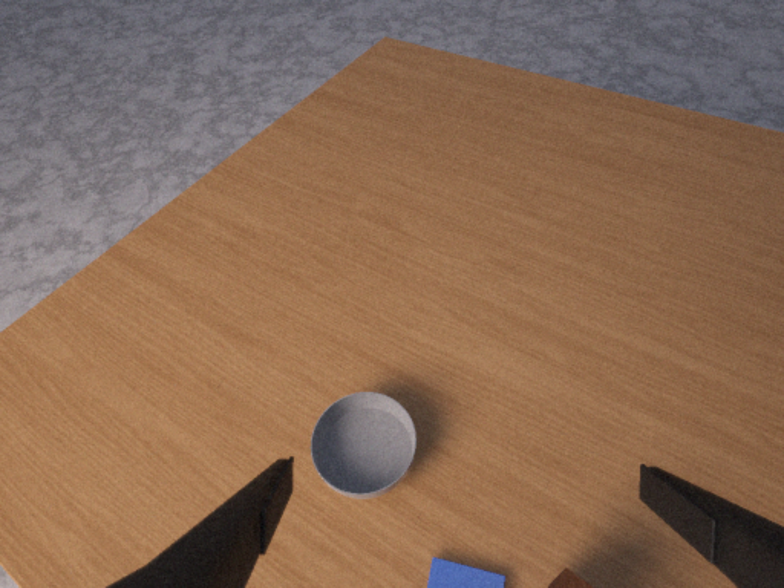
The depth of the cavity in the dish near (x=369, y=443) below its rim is 1.0 inches.
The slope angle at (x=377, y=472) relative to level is 0 degrees.
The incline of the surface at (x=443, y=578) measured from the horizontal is 0 degrees.
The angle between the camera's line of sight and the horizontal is 52 degrees.
